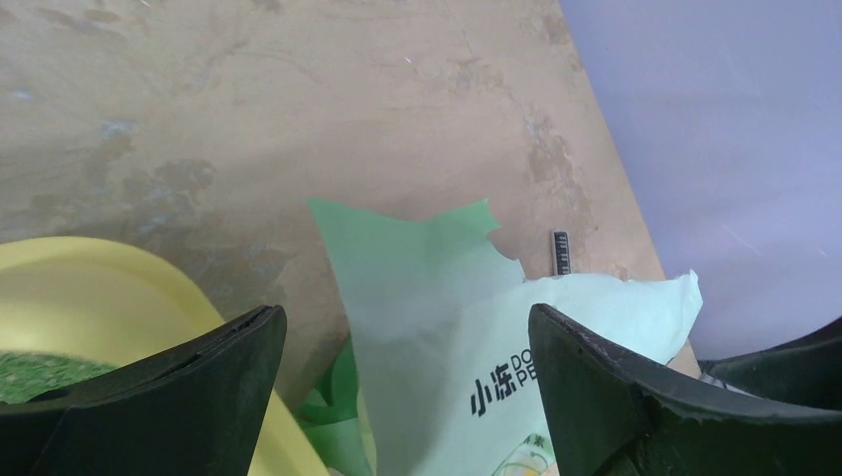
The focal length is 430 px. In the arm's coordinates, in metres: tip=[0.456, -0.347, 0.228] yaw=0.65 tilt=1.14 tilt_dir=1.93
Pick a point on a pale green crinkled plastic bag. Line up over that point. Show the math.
Pale green crinkled plastic bag: at (440, 297)
Where the gripper would land: (397, 314)
Gap right in the picture ≈ 0.022 m
Gap up in the picture ≈ 0.007 m
Picture right, in the arm's axes = (cos(yaw), sin(yaw)) = (cos(0.65), sin(0.65)) = (0.796, 0.605)
Picture up, in the arm's axes = (-sin(yaw), cos(yaw)) = (-0.605, 0.796)
Move = gap right × picture right + gap up × picture up = 0.022 × (0.796, 0.605) + 0.007 × (-0.605, 0.796) = (0.013, 0.019) m
Goal = tip + move = (0.456, -0.347) + (0.013, 0.019) = (0.469, -0.328) m
Length of the move = √(0.013² + 0.019²) = 0.023 m
Lined up before moving (within 0.02 m)? 0.023 ≥ 0.02, so no
